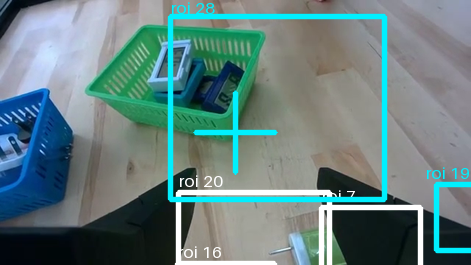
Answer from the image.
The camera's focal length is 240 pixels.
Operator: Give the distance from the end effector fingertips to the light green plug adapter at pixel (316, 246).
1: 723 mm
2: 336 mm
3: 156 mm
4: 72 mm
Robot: 4
